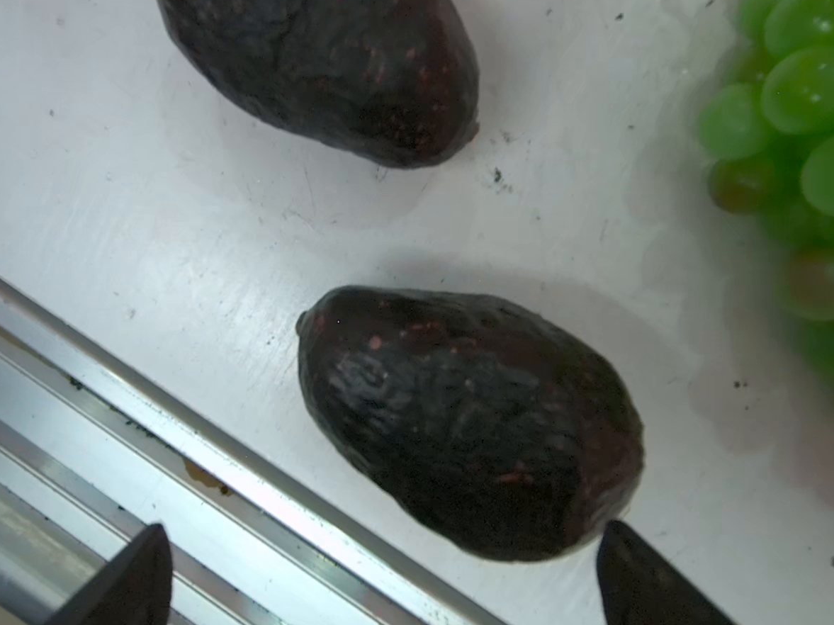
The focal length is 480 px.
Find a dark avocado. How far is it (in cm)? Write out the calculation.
Position in the image: (463, 401)
Endpoints: (305, 313), (624, 507)
Size in pixels = √((624 − 305)² + (507 − 313)²) = 373 px
Actual size ≈ 8.8 cm
Depth = focal length × actual size / size in pixels = 480 × 8.8 / 373 = 11.3 cm
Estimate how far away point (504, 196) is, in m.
0.154
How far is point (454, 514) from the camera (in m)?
0.110
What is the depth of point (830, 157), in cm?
10.7
